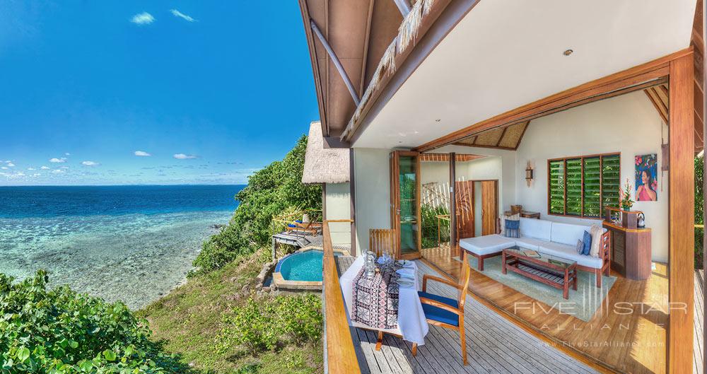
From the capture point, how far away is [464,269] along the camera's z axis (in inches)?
106

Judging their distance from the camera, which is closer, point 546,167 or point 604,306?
point 604,306

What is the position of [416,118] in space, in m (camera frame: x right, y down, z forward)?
(0.85, -0.92, 3.29)

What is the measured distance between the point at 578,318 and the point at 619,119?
4.62 meters

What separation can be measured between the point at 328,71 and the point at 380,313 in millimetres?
3023

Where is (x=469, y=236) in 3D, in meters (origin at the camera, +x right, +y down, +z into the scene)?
(3.62, 1.55, 7.71)

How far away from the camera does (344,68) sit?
10.5 feet

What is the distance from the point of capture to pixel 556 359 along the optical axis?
2.48 m

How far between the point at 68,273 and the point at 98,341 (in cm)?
1960

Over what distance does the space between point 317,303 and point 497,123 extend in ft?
14.8

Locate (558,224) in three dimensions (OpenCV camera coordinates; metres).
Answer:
(4.30, 0.79, 5.18)

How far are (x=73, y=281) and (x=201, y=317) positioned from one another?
43.1 feet

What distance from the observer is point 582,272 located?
4.72 m

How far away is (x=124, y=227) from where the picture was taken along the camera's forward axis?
29234 millimetres

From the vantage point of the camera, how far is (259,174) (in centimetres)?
1753

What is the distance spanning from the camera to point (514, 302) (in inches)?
140

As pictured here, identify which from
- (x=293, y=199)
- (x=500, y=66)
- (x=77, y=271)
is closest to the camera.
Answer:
(x=500, y=66)

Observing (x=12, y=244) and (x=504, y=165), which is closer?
(x=504, y=165)

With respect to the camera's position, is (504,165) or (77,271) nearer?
(504,165)

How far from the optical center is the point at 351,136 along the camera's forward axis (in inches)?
181

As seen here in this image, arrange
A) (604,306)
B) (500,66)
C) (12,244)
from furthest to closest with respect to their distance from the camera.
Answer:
(12,244) > (604,306) > (500,66)

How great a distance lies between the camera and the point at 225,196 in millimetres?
61875

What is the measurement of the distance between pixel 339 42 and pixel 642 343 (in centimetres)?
465
